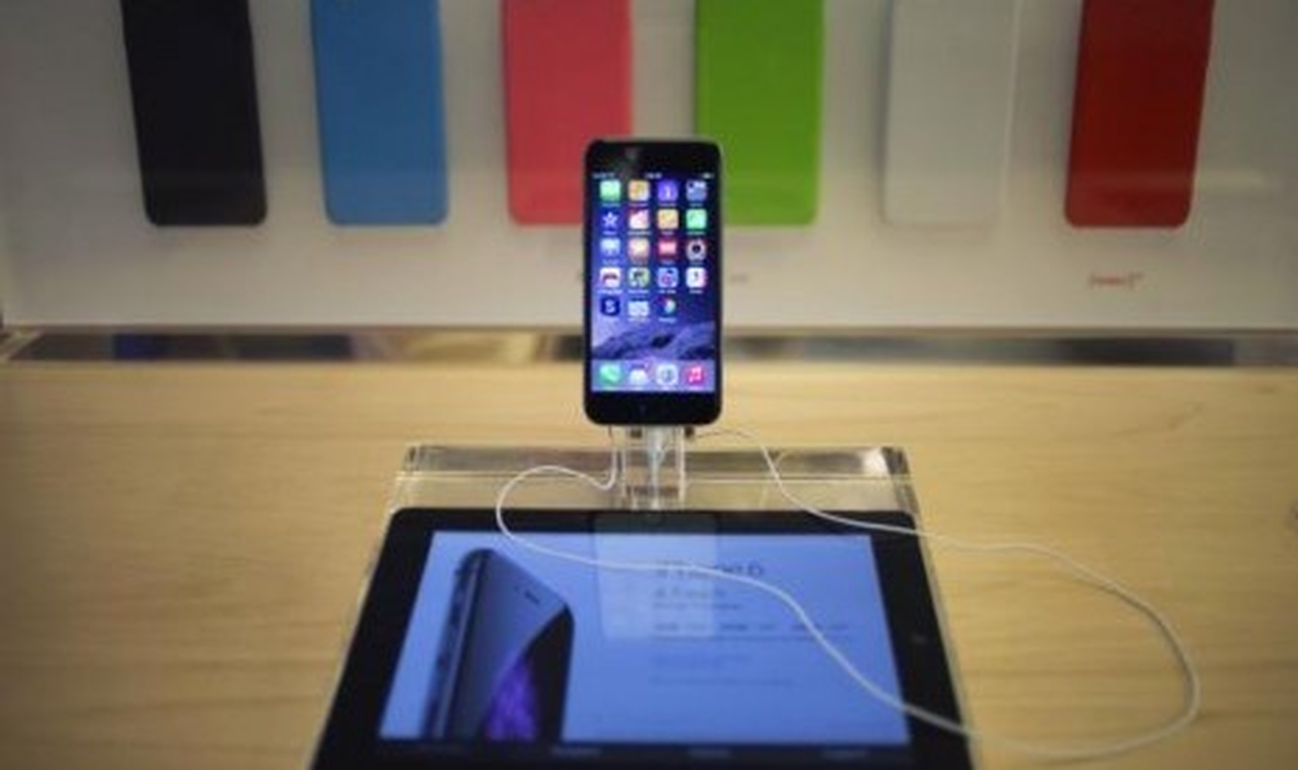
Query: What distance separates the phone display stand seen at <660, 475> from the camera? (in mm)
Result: 1024 mm.
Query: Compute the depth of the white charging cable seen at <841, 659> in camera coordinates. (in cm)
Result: 89.2 cm.
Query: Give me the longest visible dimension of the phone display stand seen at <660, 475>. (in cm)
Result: 24.3 cm.
